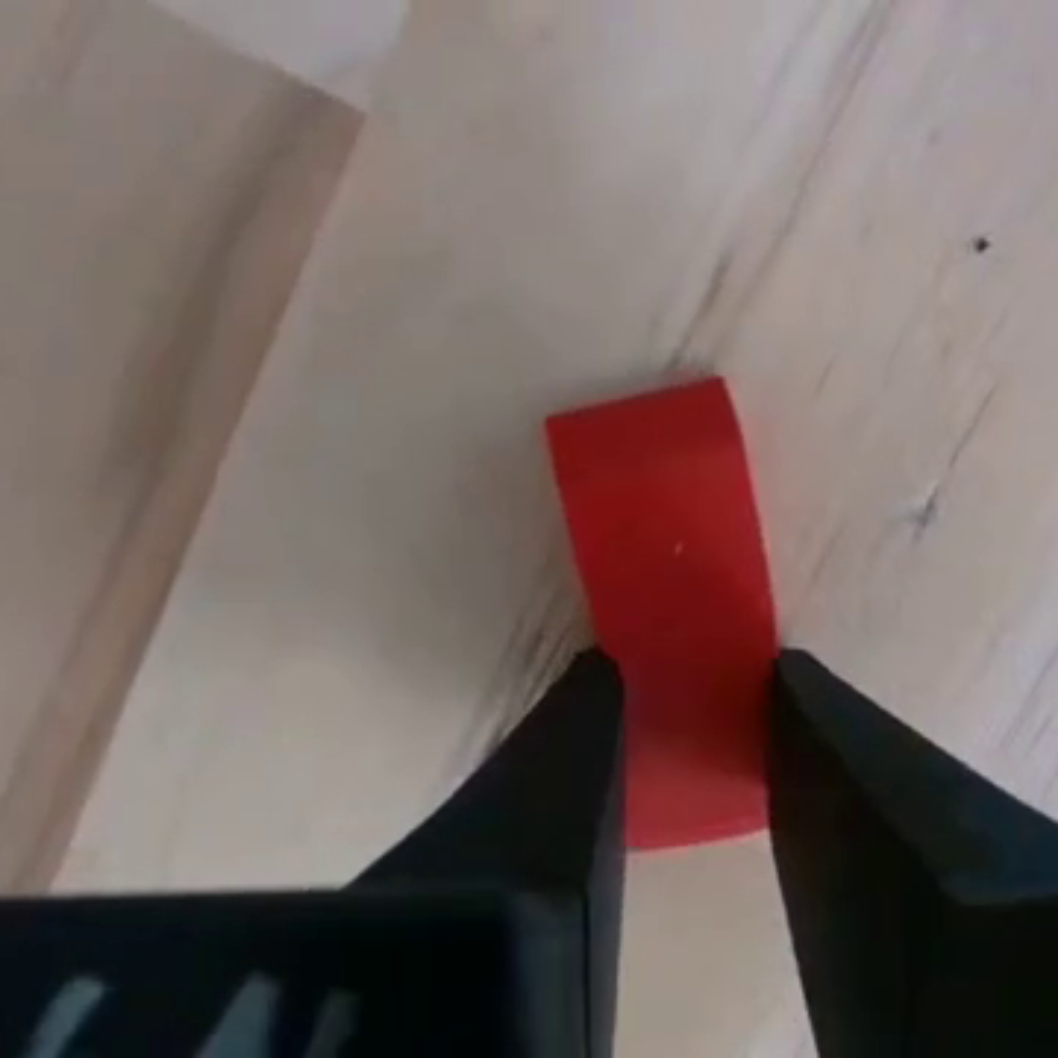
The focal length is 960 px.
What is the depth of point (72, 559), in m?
0.093
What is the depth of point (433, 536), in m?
0.093
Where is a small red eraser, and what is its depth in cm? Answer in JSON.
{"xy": [648, 451], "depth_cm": 8.9}
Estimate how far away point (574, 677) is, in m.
0.097
